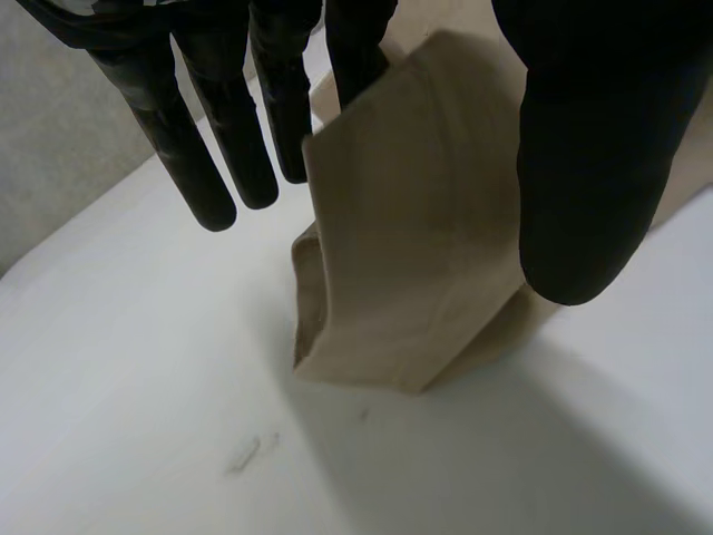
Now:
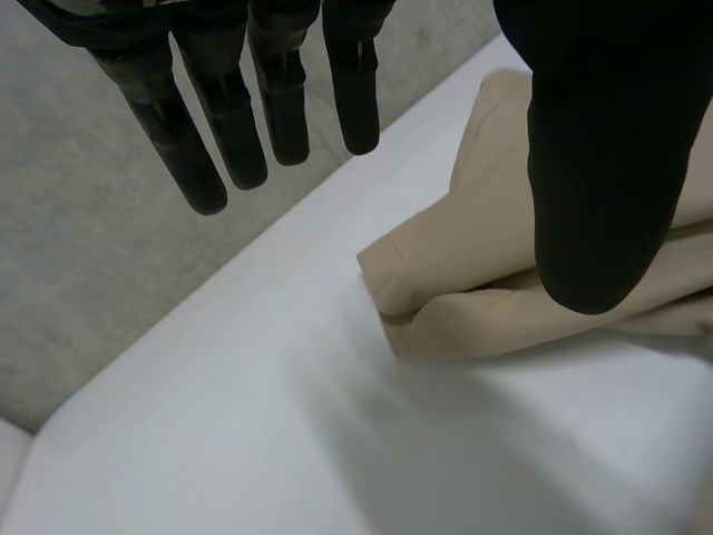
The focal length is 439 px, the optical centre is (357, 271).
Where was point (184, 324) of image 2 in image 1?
[143, 181]
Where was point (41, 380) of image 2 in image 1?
[2, 229]
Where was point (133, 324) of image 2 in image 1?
[93, 183]
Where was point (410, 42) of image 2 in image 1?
out of view
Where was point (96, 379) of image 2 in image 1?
[57, 232]
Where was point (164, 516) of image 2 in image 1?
[118, 302]
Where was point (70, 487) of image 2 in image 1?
[35, 303]
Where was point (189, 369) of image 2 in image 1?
[146, 209]
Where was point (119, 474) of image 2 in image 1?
[79, 286]
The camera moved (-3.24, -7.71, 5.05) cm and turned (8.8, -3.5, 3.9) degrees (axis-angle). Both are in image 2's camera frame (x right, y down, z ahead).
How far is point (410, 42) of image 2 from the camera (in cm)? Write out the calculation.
In image 1: out of view, so can't triangulate
Depth by eye ≈ 65.4 cm
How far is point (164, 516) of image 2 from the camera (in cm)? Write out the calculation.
In image 1: (118, 302)
Lens distortion: small
With the camera's turn undone = (118, 302) rotated by (-8.8, 3.5, -3.9) degrees = (151, 384)
Disparity in y = 384 - 516 = -132 px
Pixels from centre = 384 - 271 = 113 px
Depth = (focal length * move down - pixels from centre * move ahead) / disparity = (439 * (-7.71) - 113 * 5.05) / (-132) = (-3384.69 - 570.65) / (-132) = -3955.34 / (-132) = 30.0 cm
